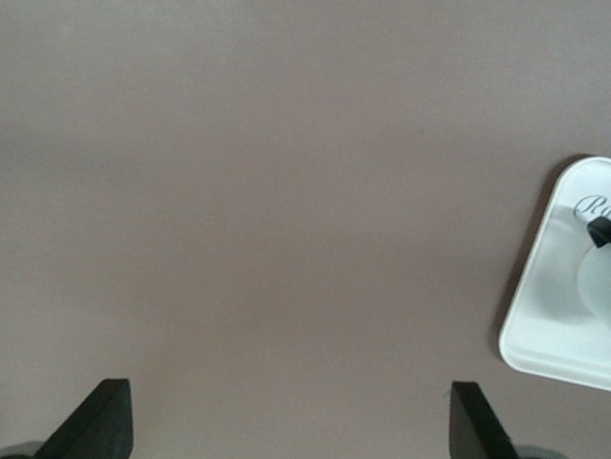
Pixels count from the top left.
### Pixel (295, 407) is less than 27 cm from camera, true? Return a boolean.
false

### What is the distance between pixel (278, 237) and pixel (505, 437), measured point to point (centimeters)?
39.7 cm

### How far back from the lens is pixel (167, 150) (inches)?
19.1 in

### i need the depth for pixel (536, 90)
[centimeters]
45.9 cm

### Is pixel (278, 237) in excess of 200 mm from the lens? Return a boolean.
true

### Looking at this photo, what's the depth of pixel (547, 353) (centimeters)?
53.7 cm

